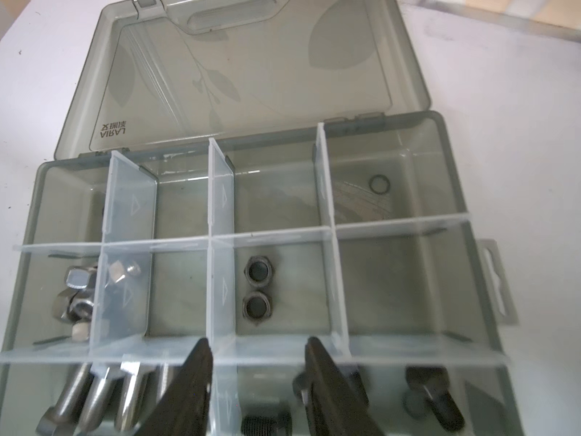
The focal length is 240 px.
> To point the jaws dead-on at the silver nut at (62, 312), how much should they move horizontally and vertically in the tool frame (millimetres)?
left 151 and down 60
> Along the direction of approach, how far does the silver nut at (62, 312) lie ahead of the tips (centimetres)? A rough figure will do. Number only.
7
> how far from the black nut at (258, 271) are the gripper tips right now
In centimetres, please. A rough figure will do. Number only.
9
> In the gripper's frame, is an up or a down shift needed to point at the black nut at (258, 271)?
down
